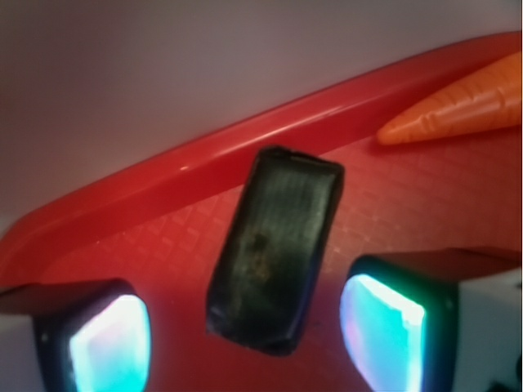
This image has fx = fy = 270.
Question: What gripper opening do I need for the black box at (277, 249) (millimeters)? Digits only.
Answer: 23

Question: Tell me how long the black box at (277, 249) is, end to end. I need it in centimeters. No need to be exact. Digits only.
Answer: 5

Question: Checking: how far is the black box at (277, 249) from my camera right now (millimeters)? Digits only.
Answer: 62

